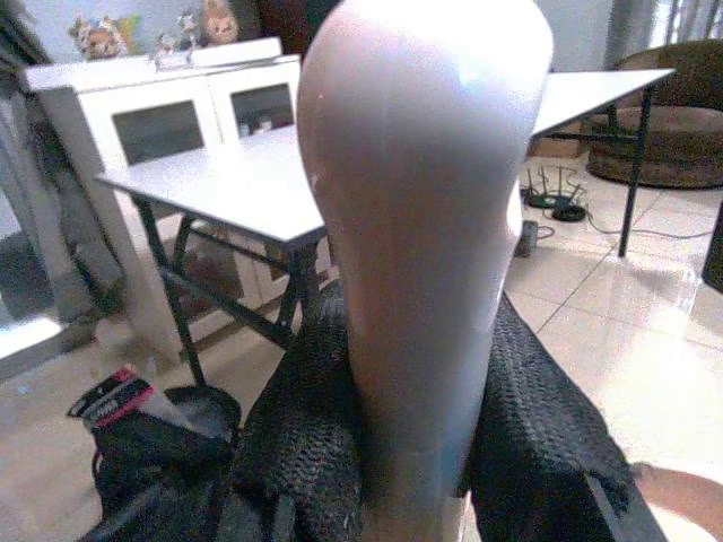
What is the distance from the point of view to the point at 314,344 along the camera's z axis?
66mm

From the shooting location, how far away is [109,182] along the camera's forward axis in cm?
85.9

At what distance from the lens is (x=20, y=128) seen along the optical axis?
3.977 feet

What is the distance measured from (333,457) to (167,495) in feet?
2.835

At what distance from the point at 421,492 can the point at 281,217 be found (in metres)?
0.544

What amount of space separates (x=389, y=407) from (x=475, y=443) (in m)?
0.016

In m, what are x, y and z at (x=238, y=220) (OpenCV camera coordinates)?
(-0.161, -0.065, 0.587)

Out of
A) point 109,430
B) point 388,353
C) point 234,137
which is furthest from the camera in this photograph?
point 234,137

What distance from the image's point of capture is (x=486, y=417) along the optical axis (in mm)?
64

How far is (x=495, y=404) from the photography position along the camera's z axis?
63 millimetres

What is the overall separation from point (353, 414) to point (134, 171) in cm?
101.9

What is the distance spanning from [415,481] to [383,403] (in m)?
0.016

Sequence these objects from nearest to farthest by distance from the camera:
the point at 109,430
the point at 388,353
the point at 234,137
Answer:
the point at 388,353 < the point at 109,430 < the point at 234,137

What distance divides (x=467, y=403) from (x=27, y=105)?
153.1cm

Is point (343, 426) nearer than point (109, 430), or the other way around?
point (343, 426)

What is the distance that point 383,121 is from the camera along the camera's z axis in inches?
2.26

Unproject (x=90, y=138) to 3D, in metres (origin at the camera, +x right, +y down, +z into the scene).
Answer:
(-0.671, -0.327, 1.118)

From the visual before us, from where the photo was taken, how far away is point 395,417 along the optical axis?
0.062m

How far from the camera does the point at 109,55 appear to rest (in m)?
1.290

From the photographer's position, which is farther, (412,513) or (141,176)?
(141,176)

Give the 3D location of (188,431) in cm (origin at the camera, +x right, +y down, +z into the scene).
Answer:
(-32.9, 29.7, 85.0)

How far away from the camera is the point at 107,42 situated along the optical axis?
1.277m

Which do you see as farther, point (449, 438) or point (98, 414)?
point (98, 414)
